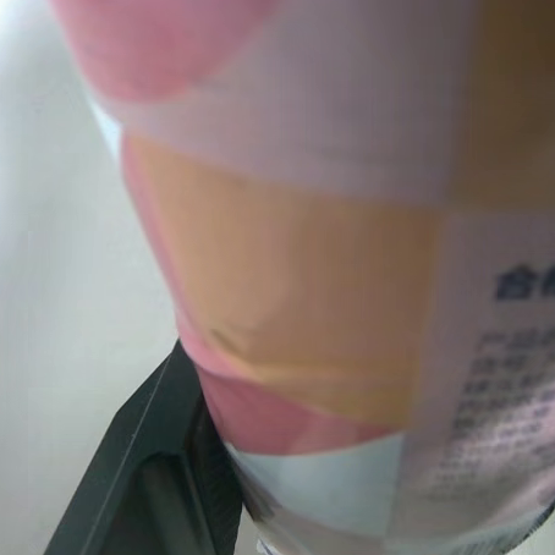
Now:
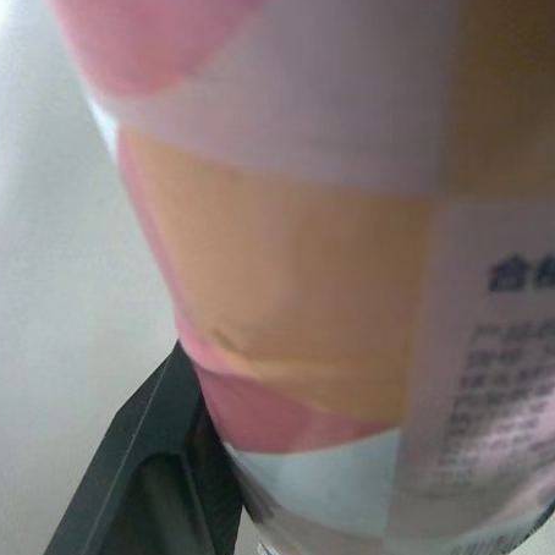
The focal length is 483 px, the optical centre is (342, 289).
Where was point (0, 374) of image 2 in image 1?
out of view
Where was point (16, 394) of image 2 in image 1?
[14, 407]
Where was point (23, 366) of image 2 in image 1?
[20, 379]
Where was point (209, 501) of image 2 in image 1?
on the gripper
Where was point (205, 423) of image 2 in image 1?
on the gripper
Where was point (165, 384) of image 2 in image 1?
on the gripper
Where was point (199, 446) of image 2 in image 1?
on the gripper
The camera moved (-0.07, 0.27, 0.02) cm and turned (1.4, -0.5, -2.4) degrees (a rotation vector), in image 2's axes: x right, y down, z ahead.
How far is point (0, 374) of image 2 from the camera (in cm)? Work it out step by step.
Match in image 1: out of view, so can't triangulate
Depth ≈ 11.3 cm
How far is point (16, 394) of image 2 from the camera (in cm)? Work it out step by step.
Match in image 1: (14, 407)
Lens distortion: small
With the camera's turn undone = (14, 407) rotated by (-1.4, 0.5, 2.4) degrees = (13, 405)
Shift in y = 405 − 394 = 11 px
Pixels from centre = 405 − 289 = 116 px
Depth = (focal length × move down − pixels from centre × move ahead) ÷ shift = (483 × 0.27 − 116 × 0.02) ÷ 11 = (130.41 − 2.32) ÷ 11 = 128.09 ÷ 11 = 11.6 cm
